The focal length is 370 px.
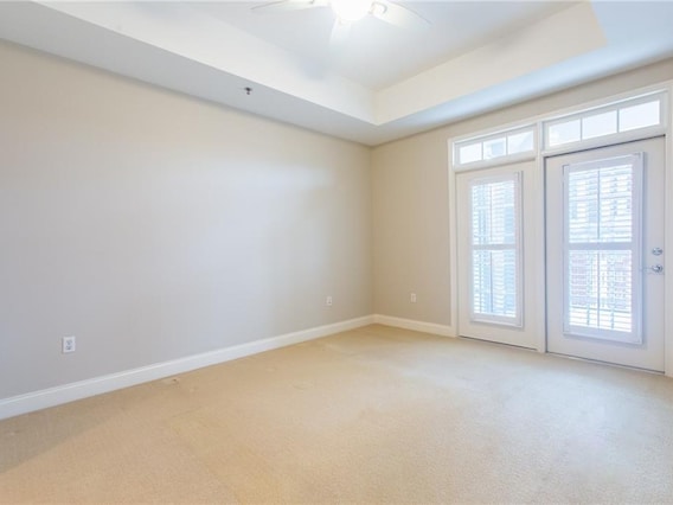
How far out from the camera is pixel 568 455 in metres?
1.89

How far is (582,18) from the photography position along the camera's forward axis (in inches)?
108

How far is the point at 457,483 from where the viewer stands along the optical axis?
1.70 metres

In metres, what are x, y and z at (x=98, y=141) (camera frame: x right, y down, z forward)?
(-1.87, -0.87, 2.90)

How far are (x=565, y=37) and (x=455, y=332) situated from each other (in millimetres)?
3079

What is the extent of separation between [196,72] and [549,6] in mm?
2820

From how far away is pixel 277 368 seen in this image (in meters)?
3.40

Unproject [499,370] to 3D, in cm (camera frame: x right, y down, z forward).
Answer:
(143, 103, 319)

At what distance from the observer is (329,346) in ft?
13.4

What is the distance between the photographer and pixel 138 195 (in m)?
3.11

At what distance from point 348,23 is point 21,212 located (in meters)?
2.61

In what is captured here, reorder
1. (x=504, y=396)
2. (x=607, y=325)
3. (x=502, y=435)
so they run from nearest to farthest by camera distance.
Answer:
(x=502, y=435) → (x=504, y=396) → (x=607, y=325)

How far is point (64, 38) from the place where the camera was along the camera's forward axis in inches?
98.6

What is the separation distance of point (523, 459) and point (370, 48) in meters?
3.35

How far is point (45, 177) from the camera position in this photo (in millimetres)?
2685

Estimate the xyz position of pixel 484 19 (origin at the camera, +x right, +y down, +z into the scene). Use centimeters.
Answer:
(120, -189, 294)

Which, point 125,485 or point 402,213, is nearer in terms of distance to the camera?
point 125,485

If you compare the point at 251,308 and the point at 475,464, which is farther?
the point at 251,308

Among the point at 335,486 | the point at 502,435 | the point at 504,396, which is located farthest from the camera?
the point at 504,396

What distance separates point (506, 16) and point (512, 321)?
2.86m

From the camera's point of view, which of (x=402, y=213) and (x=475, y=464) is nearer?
(x=475, y=464)

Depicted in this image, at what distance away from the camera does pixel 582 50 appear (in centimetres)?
277

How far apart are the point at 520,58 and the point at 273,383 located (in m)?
3.45
